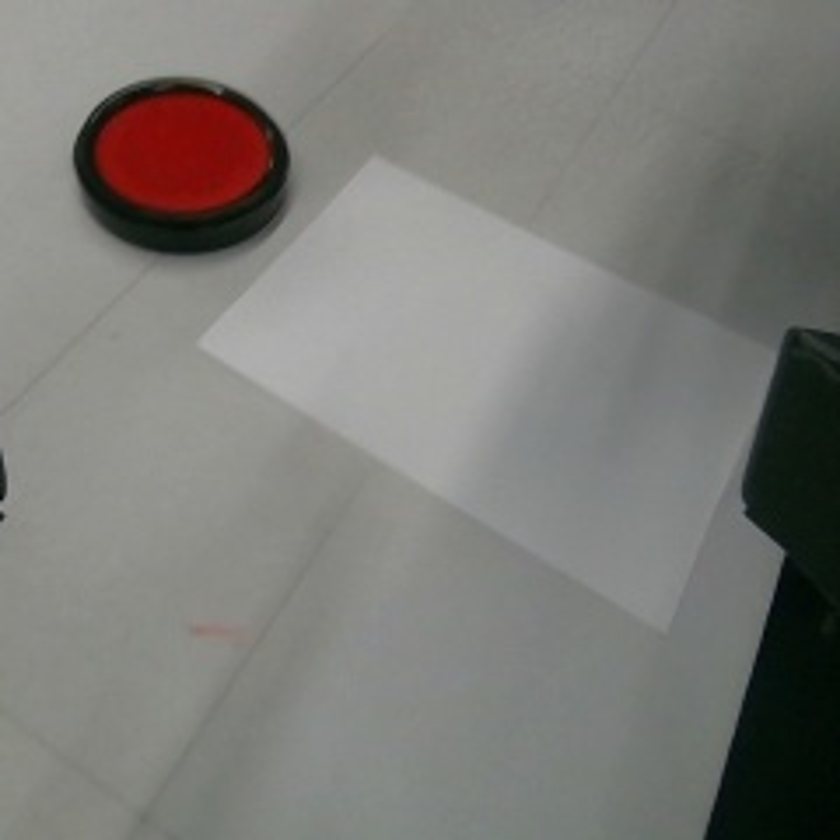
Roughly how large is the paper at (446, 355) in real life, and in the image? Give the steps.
Actual span: about 14.9 cm
Endpoints: (269, 266), (720, 492)
Span in pixels = sqrt((720 - 269)^2 + (492 - 266)^2) = 504 px
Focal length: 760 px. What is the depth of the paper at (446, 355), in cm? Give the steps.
Distance from the camera = focal length * actual span / span in pixels = 760 * 14.9 / 504 = 22.5 cm
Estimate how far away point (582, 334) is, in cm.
23.8
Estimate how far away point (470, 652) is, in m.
0.185
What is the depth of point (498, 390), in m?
0.225
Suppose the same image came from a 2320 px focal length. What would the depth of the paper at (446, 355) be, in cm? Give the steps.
Distance from the camera = focal length * actual span / span in pixels = 2320 * 14.9 / 504 = 68.6 cm
